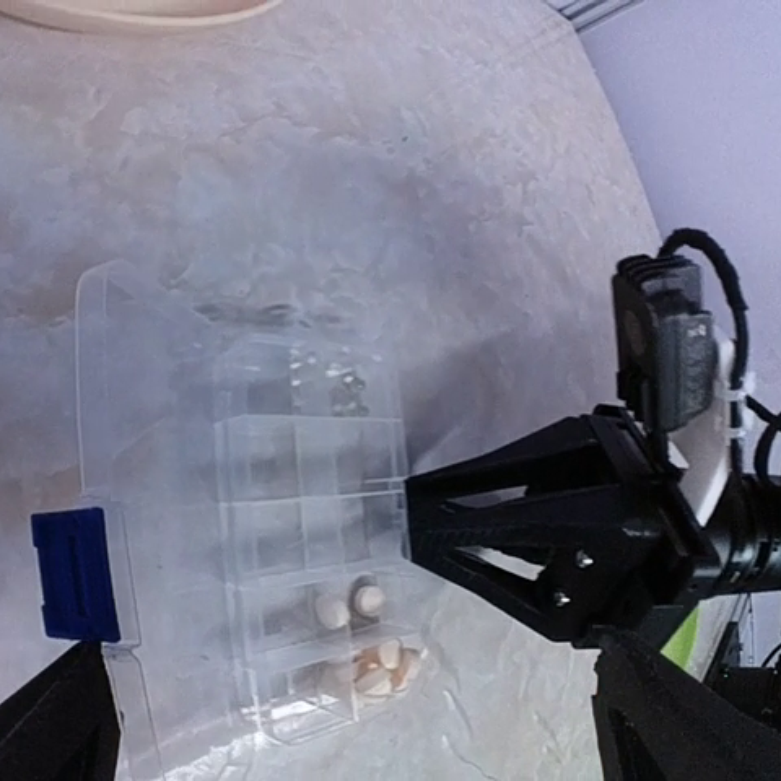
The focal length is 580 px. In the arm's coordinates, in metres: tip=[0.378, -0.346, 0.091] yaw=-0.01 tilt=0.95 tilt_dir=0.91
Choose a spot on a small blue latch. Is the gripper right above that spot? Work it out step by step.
Small blue latch: at (78, 610)
Where the gripper would land: (171, 621)
Gap right in the picture ≈ -0.041 m
Gap up in the picture ≈ 0.011 m
Picture right, in the arm's axes = (cos(yaw), sin(yaw)) = (cos(-0.01), sin(-0.01)) = (1.000, -0.010)
Picture up, in the arm's axes = (-sin(yaw), cos(yaw)) = (0.010, 1.000)
Move = gap right · picture right + gap up · picture up = -0.041 · (1.000, -0.010) + 0.011 · (0.010, 1.000) = (-0.041, 0.011) m
New position = tip + move = (0.378, -0.346) + (-0.041, 0.011) = (0.337, -0.335) m
Length of the move = √((-0.041)² + 0.011²) = 0.042 m
Lined up (within 0.02 m)? 0.042 ≥ 0.02, so no
